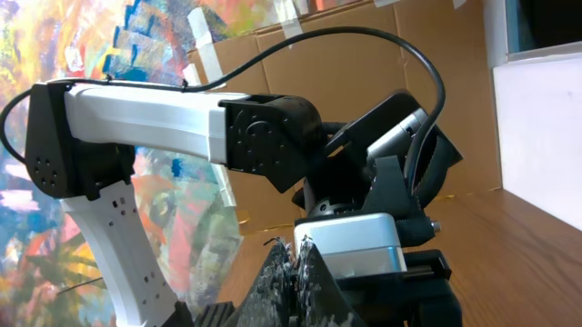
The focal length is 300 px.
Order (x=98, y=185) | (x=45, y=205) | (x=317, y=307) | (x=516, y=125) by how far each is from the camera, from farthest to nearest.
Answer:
(x=45, y=205), (x=516, y=125), (x=98, y=185), (x=317, y=307)

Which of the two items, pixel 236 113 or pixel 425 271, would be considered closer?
pixel 425 271

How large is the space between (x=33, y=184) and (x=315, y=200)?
48.54 inches

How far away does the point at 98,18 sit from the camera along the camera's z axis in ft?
2.893

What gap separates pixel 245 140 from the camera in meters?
0.228

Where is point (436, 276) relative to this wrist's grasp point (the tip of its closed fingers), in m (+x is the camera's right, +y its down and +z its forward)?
(0.083, 0.029, 0.069)

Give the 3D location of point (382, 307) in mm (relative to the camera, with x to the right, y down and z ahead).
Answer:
(49, 76, 153)

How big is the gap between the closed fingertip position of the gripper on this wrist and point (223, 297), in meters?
0.668

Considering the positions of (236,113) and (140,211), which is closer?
(236,113)

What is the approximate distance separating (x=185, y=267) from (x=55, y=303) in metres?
0.597

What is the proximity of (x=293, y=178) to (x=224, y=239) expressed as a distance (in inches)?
33.89

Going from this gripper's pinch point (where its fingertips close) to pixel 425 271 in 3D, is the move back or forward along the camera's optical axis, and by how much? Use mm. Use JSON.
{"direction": "forward", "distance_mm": 69}

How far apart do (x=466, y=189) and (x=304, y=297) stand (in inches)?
38.02

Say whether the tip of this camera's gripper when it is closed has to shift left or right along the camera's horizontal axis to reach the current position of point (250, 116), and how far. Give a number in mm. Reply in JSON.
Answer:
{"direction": "left", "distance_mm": 28}

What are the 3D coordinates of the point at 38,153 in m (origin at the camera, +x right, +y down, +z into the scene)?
(-0.253, -0.009, 0.295)

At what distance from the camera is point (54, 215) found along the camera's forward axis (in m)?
1.068

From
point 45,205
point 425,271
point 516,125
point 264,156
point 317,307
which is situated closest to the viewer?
point 317,307

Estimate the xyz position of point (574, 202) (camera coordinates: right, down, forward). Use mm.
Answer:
(600, 85, 614)

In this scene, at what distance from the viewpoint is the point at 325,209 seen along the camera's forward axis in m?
0.222

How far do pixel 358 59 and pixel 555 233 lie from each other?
606mm

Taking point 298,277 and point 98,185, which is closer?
point 298,277

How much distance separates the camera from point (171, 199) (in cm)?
100.1

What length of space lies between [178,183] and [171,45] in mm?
433

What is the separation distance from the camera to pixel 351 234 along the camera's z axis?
121 millimetres

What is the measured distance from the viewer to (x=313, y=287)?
6.8 centimetres

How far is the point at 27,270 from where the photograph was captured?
1.136 m

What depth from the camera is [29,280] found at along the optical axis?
3.762 feet
